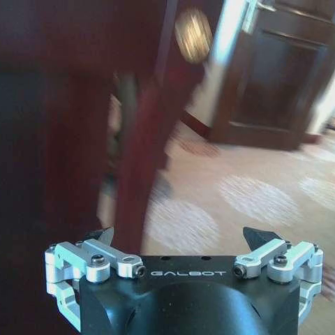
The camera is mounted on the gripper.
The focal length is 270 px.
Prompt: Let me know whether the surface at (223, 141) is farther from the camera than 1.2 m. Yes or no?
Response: Yes.

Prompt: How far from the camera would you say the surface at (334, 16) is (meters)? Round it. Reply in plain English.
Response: Relative to the camera, the surface at (334, 16) sits at a depth of 1.7 m.

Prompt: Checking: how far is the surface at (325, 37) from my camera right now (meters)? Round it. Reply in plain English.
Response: The distance from the camera to the surface at (325, 37) is 1.7 m.

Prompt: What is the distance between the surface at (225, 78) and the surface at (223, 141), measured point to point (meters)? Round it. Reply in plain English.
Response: The surface at (223, 141) lies at a distance from the surface at (225, 78) of about 0.4 m.

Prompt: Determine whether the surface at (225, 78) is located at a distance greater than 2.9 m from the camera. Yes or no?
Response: No.

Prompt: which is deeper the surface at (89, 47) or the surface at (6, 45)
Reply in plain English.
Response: Comparing how far the surface at (89, 47) and the surface at (6, 45) are from the camera, the farther is the surface at (89, 47).

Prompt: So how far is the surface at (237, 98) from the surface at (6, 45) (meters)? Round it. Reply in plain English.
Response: From the surface at (237, 98) to the surface at (6, 45) it is 1.7 m.

